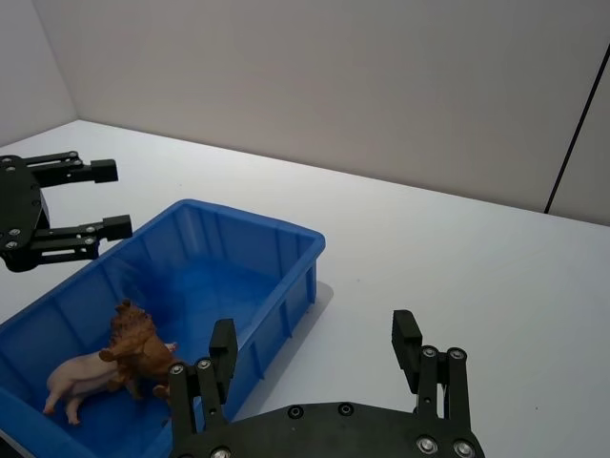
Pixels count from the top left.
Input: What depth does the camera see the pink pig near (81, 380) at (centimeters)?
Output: 28.0 centimeters.
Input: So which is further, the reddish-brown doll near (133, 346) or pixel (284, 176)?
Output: Pixel (284, 176).
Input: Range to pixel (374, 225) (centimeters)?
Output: 47.3 centimeters.
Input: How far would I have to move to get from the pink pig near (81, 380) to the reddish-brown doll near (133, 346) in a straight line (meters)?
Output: 0.049 meters.
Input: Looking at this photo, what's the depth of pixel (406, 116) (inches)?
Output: 19.6 inches.
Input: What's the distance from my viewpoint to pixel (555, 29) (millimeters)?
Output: 376 millimeters.
